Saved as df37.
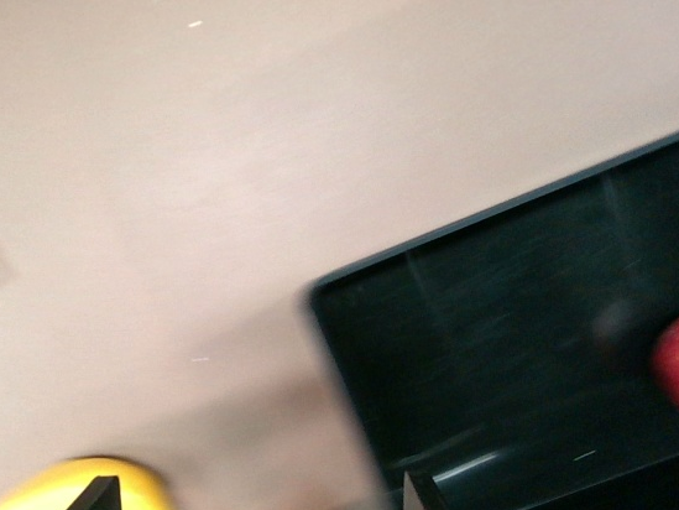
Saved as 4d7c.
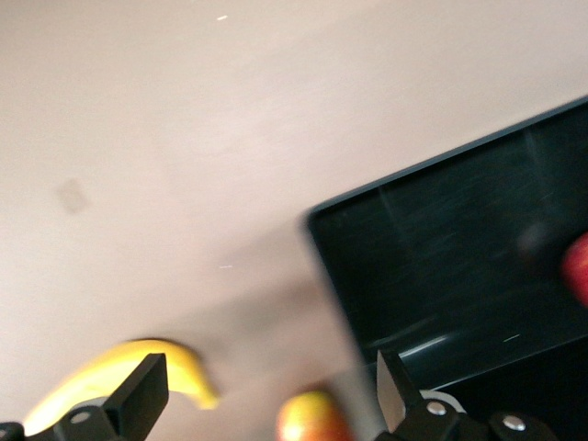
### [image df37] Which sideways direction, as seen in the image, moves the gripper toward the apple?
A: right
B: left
A

